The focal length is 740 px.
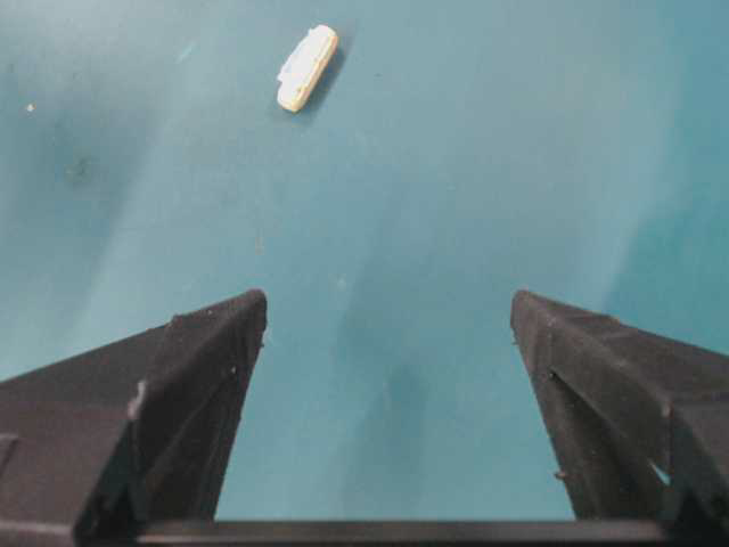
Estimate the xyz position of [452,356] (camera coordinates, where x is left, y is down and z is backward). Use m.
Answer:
(-0.025, 0.020, -0.201)

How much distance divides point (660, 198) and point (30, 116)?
0.569 ft

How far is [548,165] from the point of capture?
0.677 ft

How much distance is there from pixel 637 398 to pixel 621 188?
127 mm

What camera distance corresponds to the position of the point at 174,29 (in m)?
0.201

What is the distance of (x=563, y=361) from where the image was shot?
0.123 m

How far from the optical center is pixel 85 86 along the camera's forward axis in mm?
198

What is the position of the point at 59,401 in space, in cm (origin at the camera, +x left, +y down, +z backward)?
(3.3, 1.3, -8.2)

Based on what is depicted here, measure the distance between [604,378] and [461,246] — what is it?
0.102 meters

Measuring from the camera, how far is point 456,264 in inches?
7.98

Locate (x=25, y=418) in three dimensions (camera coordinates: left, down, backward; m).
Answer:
(0.036, 0.014, -0.079)

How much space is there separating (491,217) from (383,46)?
5.6cm

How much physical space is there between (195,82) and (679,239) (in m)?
0.141

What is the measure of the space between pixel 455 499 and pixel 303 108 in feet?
0.371

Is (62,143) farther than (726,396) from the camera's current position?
Yes

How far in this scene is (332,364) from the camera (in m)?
0.198

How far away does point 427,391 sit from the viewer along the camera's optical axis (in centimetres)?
20.0

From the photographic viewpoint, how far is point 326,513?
19.5cm

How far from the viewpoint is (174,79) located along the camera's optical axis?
0.655ft

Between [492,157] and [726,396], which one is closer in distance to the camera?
[726,396]
